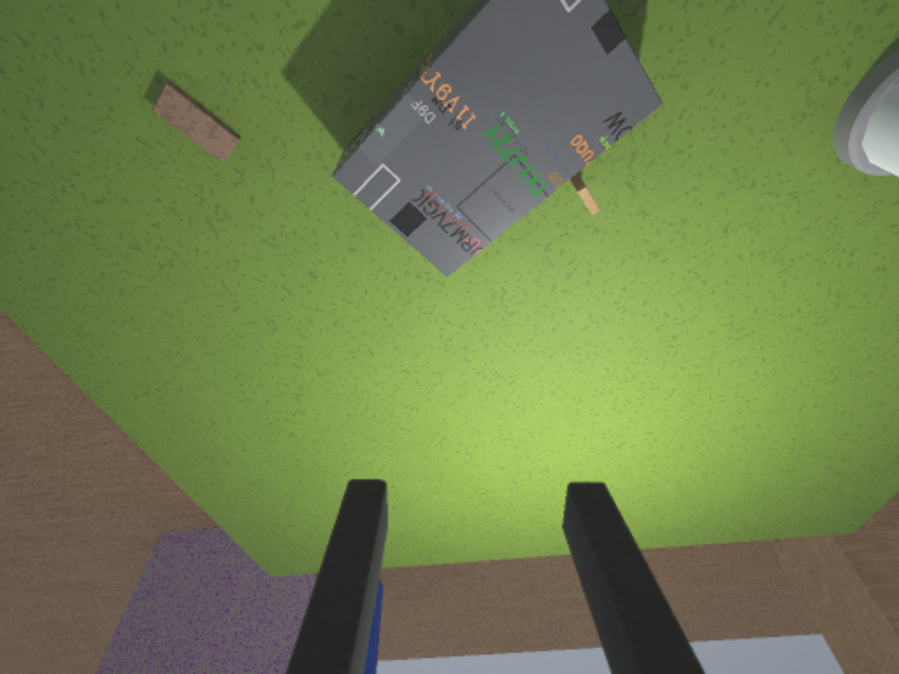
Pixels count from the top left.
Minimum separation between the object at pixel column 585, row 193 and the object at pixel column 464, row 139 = 9 millimetres
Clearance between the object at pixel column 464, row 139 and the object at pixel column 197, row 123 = 74 millimetres
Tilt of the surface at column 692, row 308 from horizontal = 0 deg
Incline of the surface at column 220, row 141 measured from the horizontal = 1 deg
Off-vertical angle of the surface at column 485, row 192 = 90 deg
